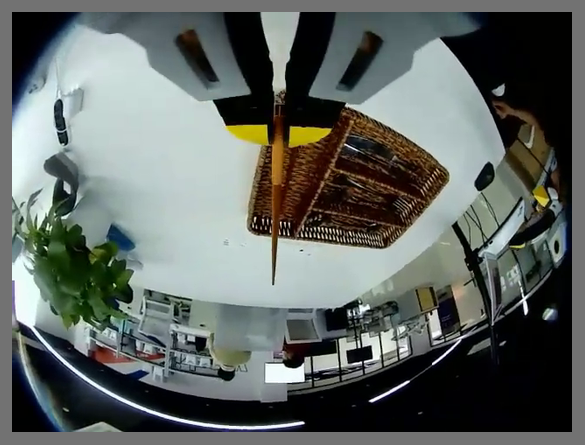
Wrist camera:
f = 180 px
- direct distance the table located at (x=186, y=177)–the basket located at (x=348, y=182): 30 cm.
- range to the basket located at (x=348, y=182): 32 cm.
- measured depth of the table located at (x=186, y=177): 30 cm.
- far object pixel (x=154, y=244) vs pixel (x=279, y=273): Pixel (x=279, y=273).
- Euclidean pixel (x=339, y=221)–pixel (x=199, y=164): 31 cm.
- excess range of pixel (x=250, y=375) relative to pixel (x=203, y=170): 346 cm.
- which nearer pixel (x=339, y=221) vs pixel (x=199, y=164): Pixel (x=199, y=164).
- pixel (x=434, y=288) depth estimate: 432 cm.
